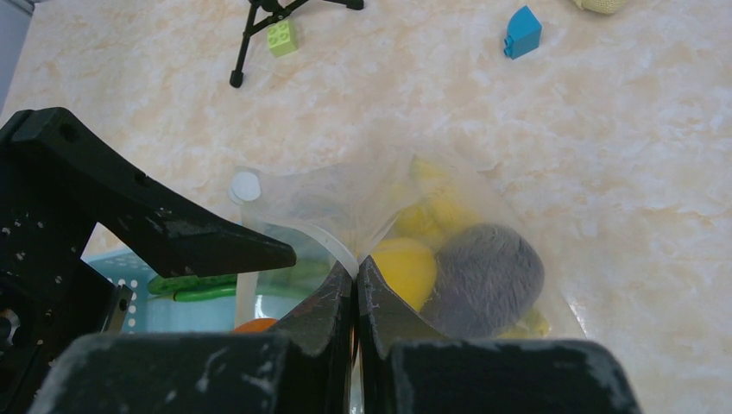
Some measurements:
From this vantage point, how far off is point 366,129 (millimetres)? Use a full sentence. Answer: The camera is separated from point 366,129 by 426 millimetres.
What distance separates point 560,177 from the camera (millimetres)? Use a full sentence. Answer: The camera is separated from point 560,177 by 351 millimetres.
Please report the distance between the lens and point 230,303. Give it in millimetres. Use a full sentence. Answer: From the viewpoint of this photo, point 230,303 is 415 millimetres away.
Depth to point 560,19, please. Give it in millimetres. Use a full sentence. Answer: The photo places point 560,19 at a depth of 392 millimetres.
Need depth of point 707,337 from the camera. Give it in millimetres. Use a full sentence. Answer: The depth at point 707,337 is 289 millimetres.
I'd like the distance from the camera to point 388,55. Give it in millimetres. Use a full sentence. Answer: In this image, the depth of point 388,55 is roughly 443 millimetres.
